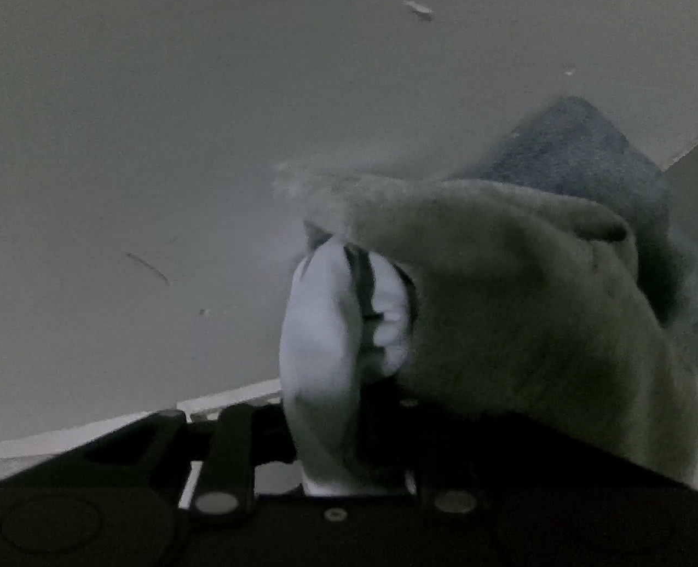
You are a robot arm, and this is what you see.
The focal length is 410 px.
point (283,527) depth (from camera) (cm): 5.1
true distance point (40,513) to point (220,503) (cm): 3.1
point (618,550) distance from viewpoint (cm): 3.8
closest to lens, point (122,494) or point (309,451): point (122,494)
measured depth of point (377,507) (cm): 5.6
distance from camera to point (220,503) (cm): 5.5
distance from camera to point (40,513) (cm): 4.2
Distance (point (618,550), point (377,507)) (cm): 3.8
